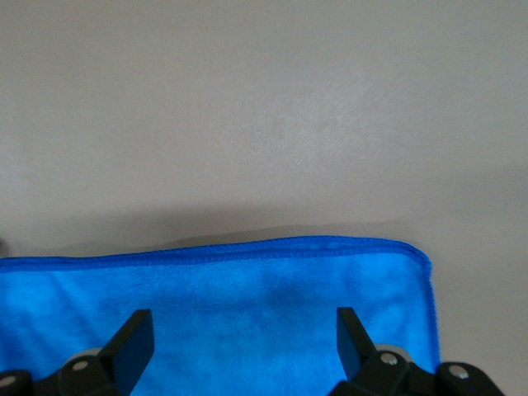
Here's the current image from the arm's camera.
Operator: Is the towel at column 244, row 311 beyond where the jaws end up after a 9.9 centimetres advance along their pointing direction?
Robot: no
Operator: Does the direction the gripper faces take it within 4 centimetres of the towel?
Robot: yes
